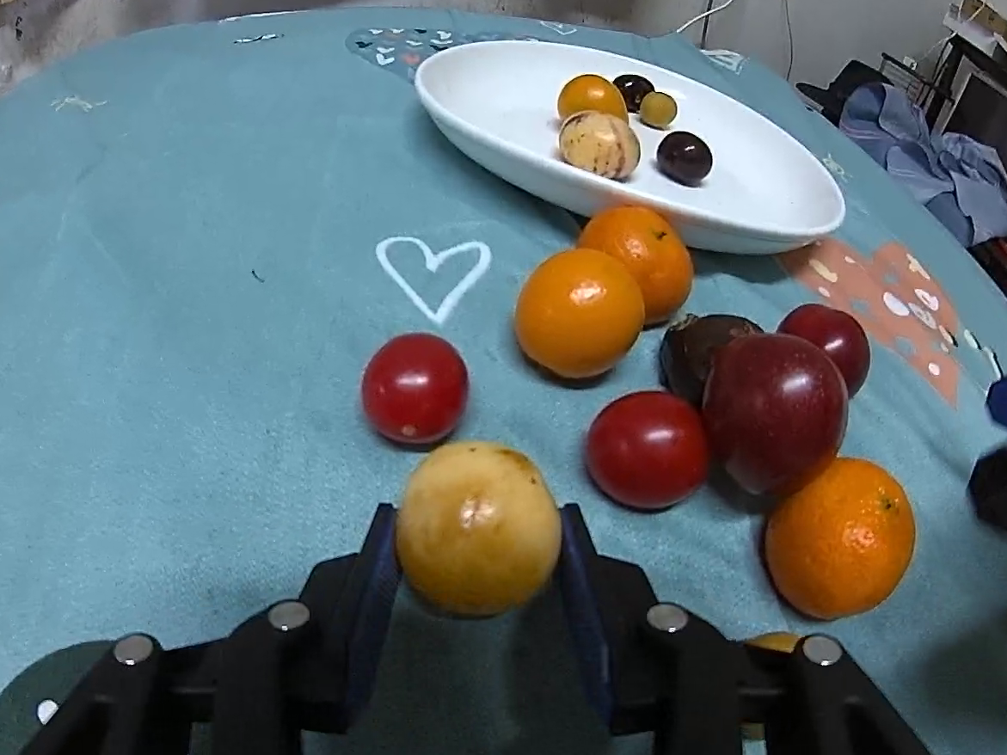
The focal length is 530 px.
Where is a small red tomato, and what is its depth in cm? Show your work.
Position in the image: (644, 447)
Edges: (646, 391), (646, 509)
Size in pixels = 509 - 391 = 118 px
Actual size ≈ 3.1 cm
Depth = focal length · actual size / size in pixels = 530 · 3.1 / 118 = 13.9 cm
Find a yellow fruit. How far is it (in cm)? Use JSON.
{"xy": [476, 533], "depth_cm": 9.9}
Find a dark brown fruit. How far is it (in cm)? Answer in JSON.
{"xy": [682, 156], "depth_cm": 24.9}
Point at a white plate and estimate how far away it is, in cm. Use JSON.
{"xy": [768, 195], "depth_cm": 27.6}
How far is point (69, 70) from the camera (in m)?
0.328
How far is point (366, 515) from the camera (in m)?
0.127
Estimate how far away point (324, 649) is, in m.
0.072
